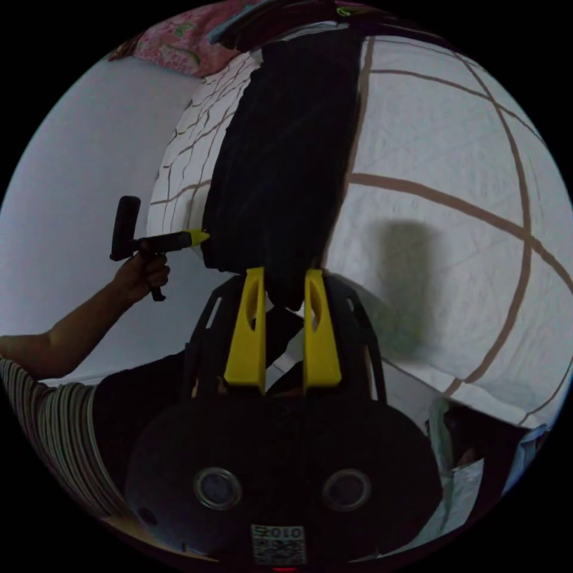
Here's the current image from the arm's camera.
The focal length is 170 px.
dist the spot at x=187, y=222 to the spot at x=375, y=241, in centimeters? 48.2 centimeters
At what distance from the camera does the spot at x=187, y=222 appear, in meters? 0.406 meters
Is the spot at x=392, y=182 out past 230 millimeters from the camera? No
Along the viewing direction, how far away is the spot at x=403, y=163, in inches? 4.5 inches
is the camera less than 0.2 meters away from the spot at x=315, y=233 Yes
